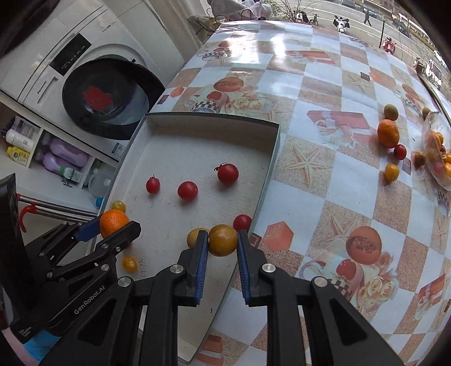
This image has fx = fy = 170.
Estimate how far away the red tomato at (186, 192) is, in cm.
19.5
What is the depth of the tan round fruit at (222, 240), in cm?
10.9
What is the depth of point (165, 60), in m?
0.889
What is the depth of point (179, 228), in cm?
19.9
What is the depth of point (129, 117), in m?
0.699
